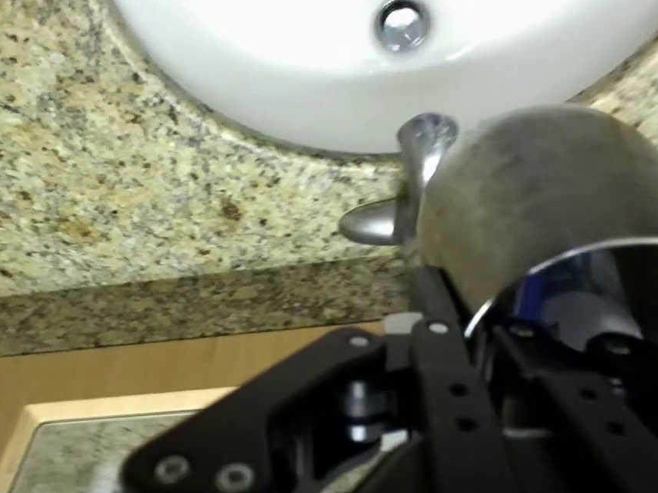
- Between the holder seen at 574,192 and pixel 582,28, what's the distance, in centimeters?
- 32.7 centimeters
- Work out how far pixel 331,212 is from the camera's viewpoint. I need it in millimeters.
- 527 millimeters
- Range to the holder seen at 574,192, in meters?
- 0.139 meters
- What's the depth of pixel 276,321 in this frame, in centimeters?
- 53.0 centimeters
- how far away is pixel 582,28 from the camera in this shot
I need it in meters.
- 0.405 meters
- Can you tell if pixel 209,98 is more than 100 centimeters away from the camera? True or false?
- false
